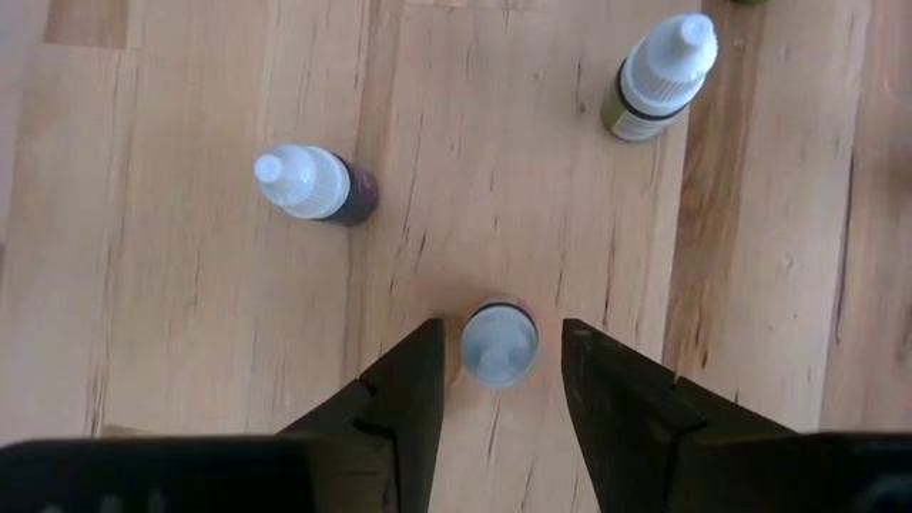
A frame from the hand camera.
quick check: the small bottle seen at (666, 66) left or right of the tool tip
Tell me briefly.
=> Right for the small bottle seen at (666, 66).
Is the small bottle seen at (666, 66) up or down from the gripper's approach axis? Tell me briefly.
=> Move up.
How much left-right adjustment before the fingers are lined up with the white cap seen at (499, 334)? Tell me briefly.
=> About 0.3 cm left, I think.
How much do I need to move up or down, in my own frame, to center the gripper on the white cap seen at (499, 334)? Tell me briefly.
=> I'd say 0.5 cm up.
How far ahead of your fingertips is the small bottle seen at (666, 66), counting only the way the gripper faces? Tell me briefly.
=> 0.6 cm ahead.
